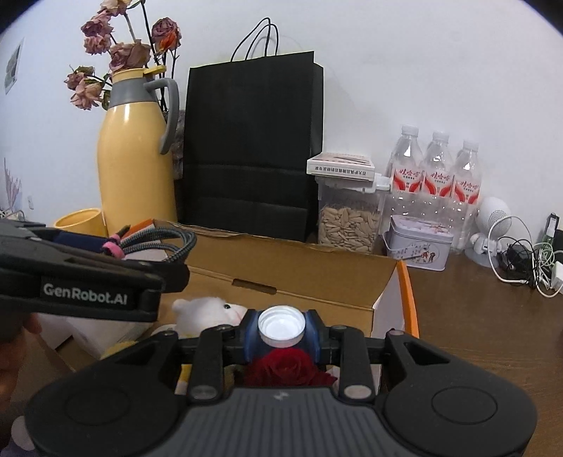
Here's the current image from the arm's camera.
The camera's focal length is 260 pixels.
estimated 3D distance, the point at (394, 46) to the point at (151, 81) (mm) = 452
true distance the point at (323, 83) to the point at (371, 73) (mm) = 98
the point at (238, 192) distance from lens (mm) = 456
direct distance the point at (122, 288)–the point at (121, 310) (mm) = 9
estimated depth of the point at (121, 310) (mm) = 87
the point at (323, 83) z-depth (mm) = 417
